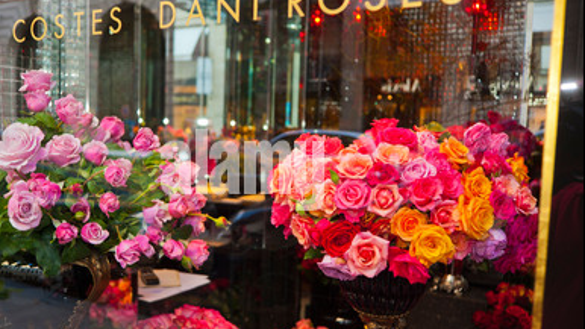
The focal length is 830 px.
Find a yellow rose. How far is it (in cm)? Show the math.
Pixel: (432, 244)
Edges: (412, 241), (453, 250)
Span in pixels = √((453 - 412)² + (250 - 241)²) = 42 px
Actual span ≈ 7.2 cm
Distance from the camera = focal length · actual span / span in pixels = 830 · 7.2 / 42 = 142.3 cm
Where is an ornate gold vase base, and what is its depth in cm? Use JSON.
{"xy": [71, 326], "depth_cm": 165.2}
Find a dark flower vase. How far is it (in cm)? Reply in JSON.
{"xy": [382, 305], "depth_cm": 154.4}
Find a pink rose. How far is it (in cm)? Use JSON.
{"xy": [18, 149], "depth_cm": 155.0}
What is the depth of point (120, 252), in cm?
159.1
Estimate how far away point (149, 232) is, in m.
1.636
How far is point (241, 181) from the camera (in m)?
2.074
